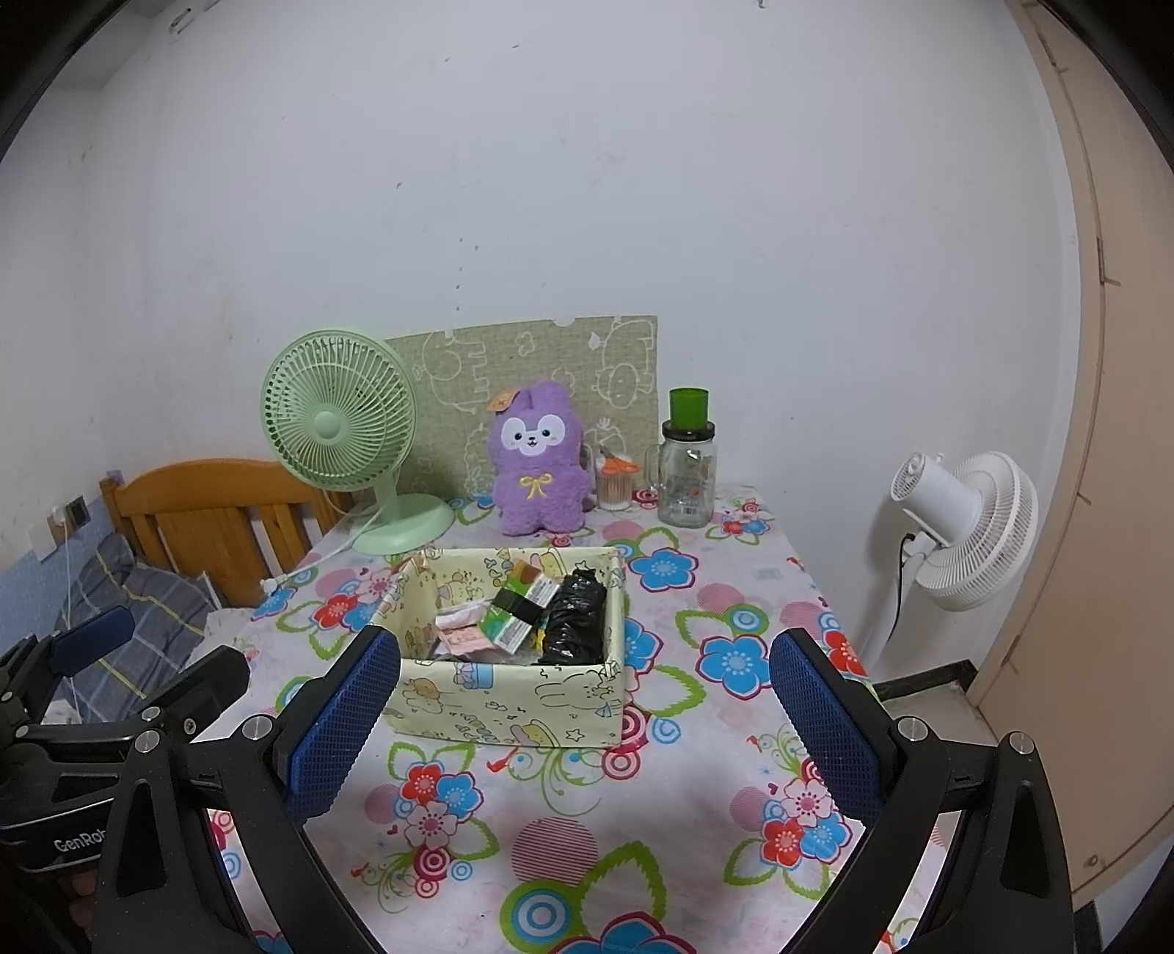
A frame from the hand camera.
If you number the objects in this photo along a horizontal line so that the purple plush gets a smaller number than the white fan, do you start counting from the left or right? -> left
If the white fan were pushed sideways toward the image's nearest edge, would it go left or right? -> right
